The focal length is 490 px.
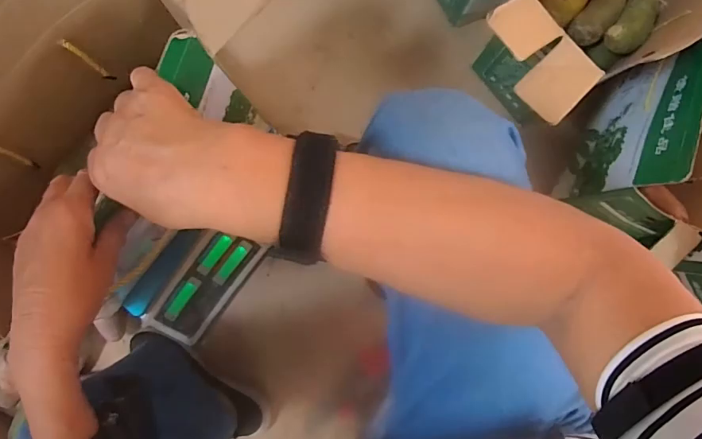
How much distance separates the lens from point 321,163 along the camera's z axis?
0.774 feet

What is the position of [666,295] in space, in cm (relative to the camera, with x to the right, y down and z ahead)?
(15.4, 4.1, 20.5)

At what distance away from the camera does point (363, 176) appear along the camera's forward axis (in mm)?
234

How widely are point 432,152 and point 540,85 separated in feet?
0.92

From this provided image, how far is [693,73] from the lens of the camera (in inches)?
16.96

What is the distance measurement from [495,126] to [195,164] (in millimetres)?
178

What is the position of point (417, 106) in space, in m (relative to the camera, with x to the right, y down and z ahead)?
(0.040, -0.070, 0.297)

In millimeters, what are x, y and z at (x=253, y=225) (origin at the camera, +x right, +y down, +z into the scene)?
(-47, 3, 234)

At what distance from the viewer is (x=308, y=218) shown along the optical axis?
234 mm

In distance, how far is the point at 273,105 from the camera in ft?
2.30

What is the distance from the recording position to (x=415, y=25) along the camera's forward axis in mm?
766

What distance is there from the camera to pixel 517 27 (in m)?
0.45

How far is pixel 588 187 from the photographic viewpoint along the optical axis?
60.3 centimetres

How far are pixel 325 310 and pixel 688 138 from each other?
21.89 inches

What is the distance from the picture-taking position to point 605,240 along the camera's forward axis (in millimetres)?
232

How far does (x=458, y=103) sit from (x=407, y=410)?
0.27 meters
